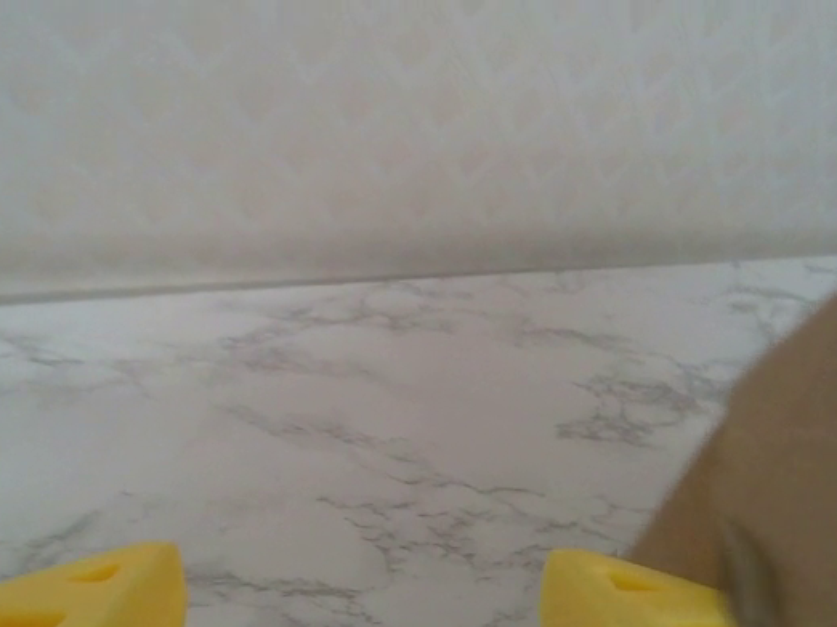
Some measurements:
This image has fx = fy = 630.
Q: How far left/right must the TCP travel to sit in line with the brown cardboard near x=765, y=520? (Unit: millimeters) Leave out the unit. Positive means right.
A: 49
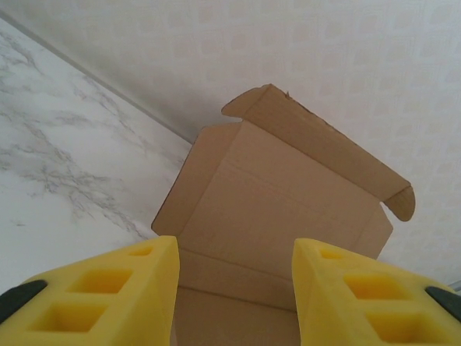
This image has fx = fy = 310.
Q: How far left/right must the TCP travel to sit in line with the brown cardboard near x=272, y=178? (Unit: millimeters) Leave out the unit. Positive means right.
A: 39
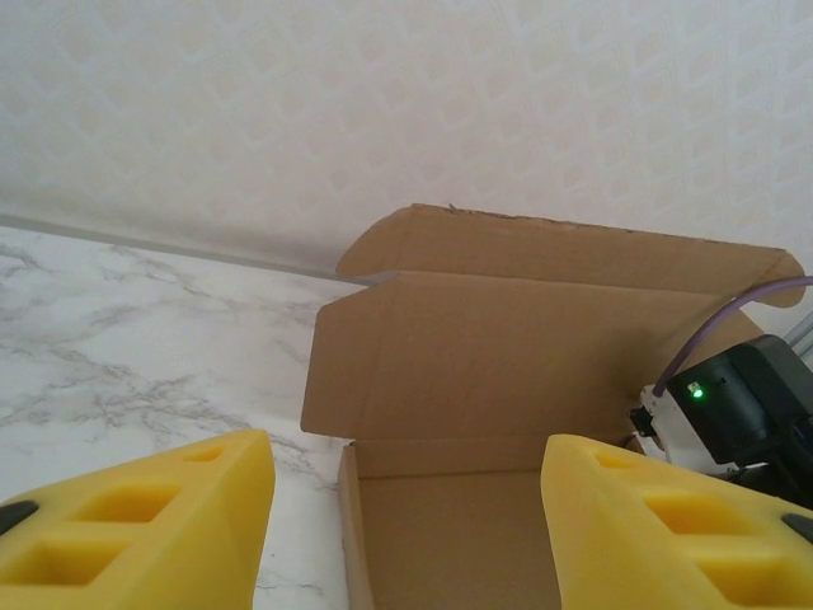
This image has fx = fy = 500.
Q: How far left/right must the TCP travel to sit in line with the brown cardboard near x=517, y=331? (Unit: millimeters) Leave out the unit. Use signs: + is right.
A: 72
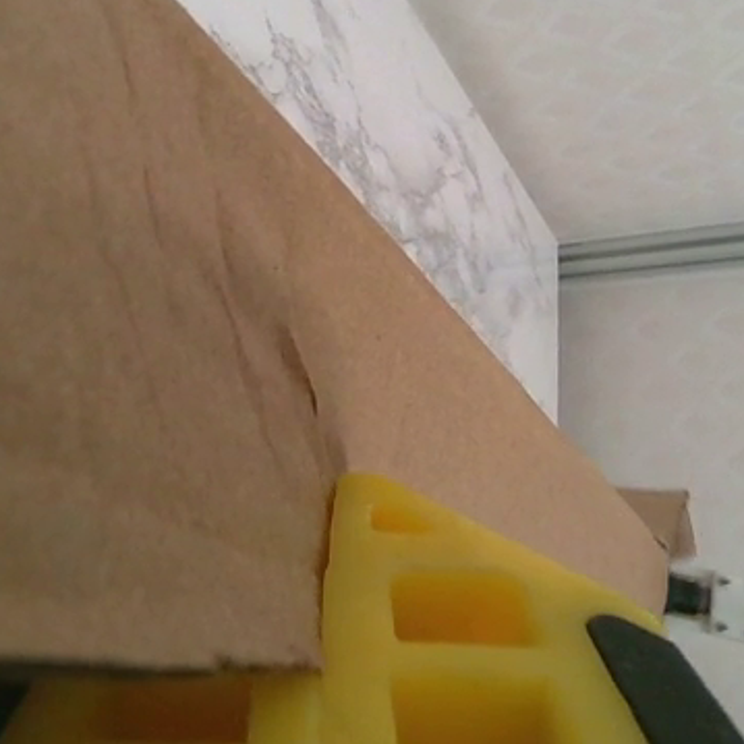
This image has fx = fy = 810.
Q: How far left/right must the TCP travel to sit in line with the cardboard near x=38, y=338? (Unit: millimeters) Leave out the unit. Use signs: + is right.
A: -21
